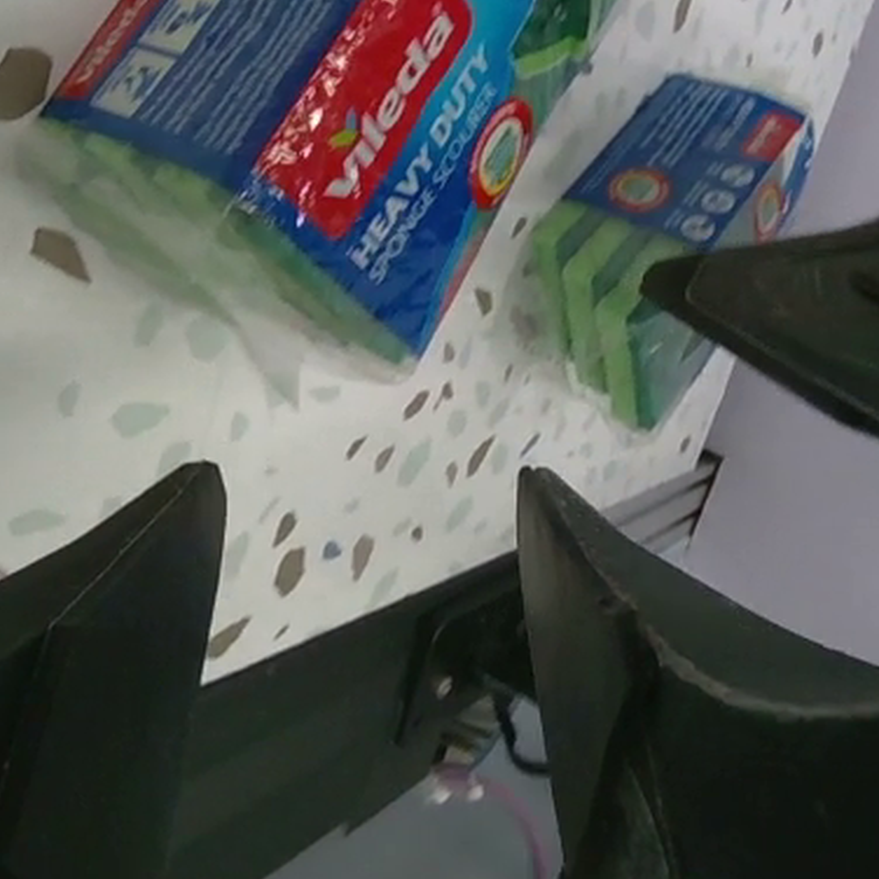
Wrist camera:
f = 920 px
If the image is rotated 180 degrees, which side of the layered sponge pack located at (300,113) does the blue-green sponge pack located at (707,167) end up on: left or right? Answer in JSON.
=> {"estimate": "left"}
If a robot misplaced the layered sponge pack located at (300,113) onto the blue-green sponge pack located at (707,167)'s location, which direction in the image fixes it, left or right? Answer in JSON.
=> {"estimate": "left"}
